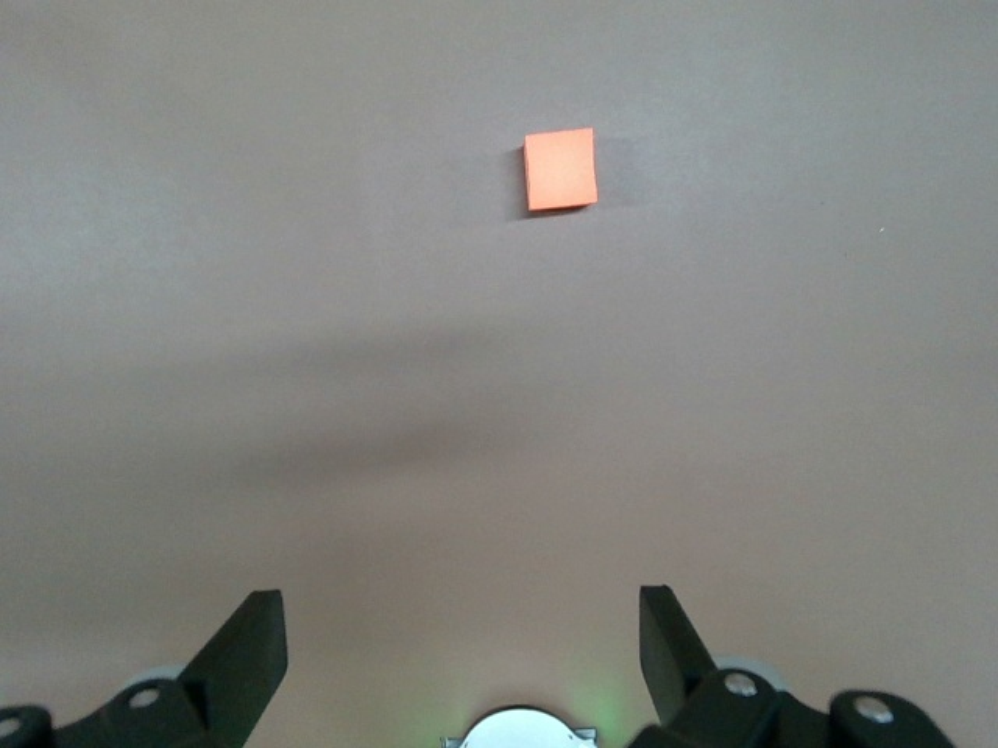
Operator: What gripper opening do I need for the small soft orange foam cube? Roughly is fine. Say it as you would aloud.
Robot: Six centimetres
